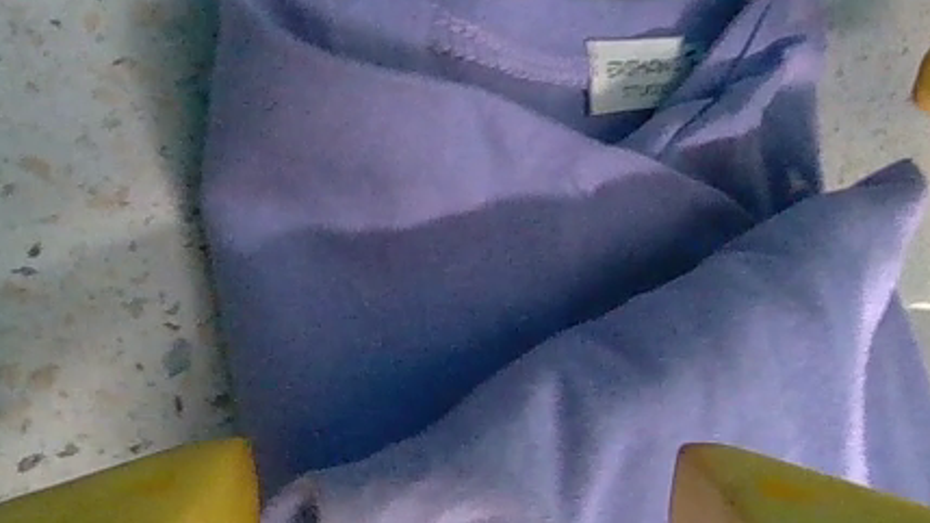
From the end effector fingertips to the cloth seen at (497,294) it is 0.052 metres.
